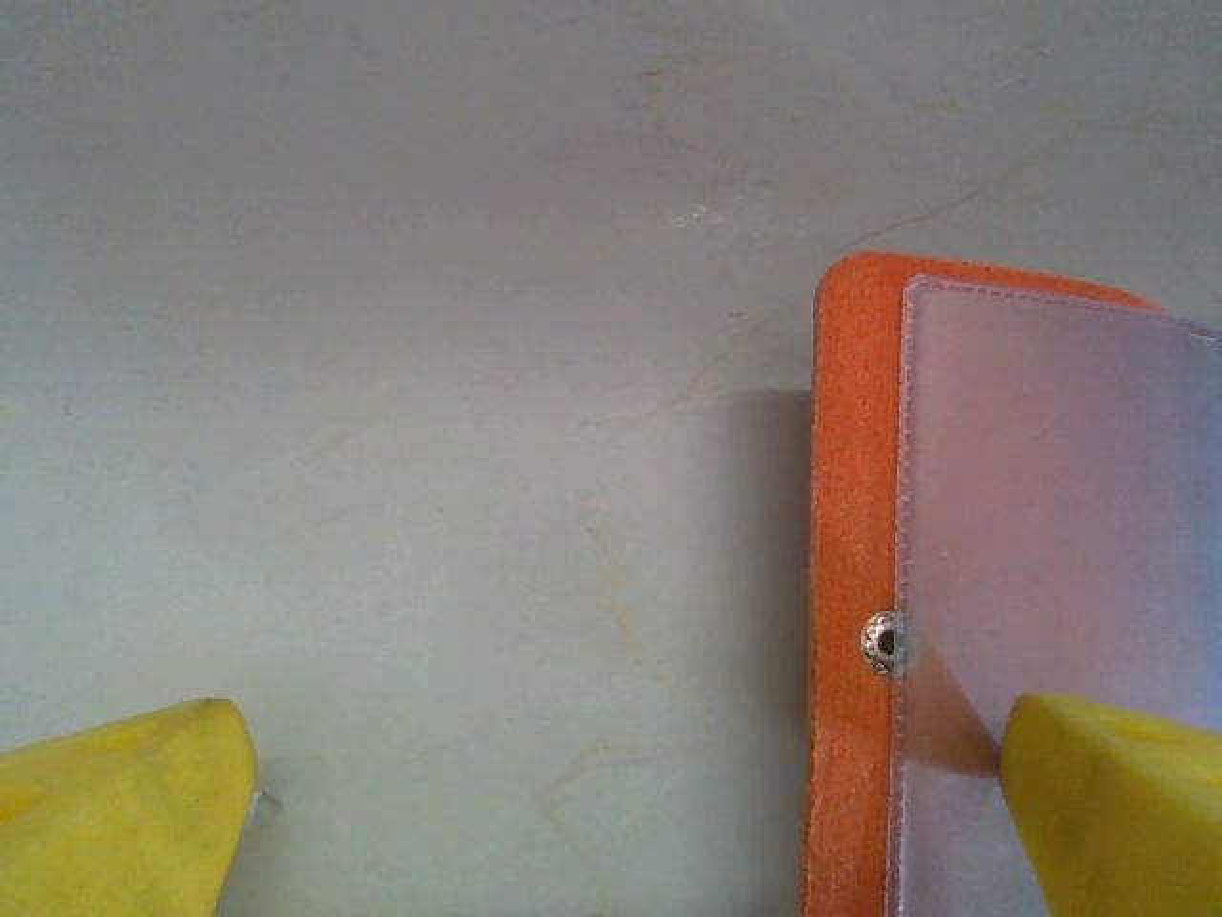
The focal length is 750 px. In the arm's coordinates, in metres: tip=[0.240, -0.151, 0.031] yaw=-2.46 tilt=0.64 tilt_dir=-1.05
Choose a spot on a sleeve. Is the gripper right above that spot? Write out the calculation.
Sleeve: pixel (1051, 516)
Going straight down, the gripper lands at: (610, 715)
Offset right in the picture: about 0.059 m
Offset up in the picture: about 0.027 m
Picture right, in the arm's axes = (cos(yaw), sin(yaw)) = (cos(-2.46), sin(-2.46)) = (-0.777, -0.630)
Picture up, in the arm's axes = (-sin(yaw), cos(yaw)) = (0.630, -0.777)
Move = offset right * picture right + offset up * picture up = 0.059 * (-0.777, -0.630) + 0.027 * (0.630, -0.777) = (-0.029, -0.058) m
New position = tip + move = (0.240, -0.151) + (-0.029, -0.058) = (0.211, -0.209) m
Length of the move = sqrt((-0.029)^2 + (-0.058)^2) = 0.065 m
Lined up (within 0.02 m)? 0.065 >= 0.02, so no
